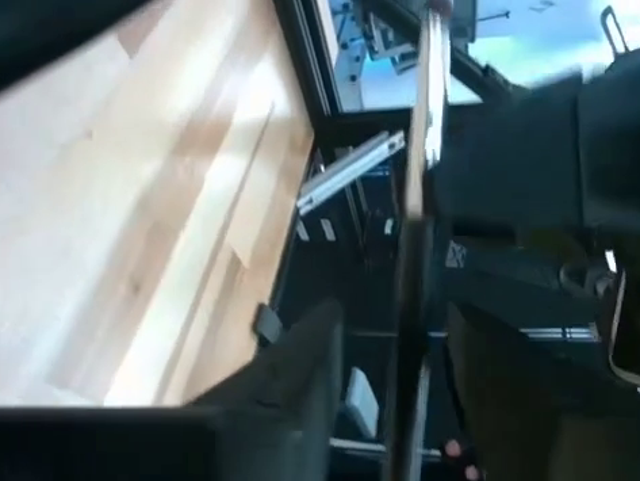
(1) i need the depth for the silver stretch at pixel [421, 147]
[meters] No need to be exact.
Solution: 0.10 meters
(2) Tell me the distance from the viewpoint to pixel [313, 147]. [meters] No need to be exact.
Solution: 0.52 meters
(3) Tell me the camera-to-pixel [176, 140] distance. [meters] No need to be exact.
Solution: 0.27 meters
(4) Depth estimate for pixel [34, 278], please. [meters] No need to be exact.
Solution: 0.19 meters
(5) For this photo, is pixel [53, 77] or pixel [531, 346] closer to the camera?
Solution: pixel [531, 346]
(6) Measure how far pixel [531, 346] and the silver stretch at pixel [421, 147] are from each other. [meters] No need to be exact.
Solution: 0.05 meters
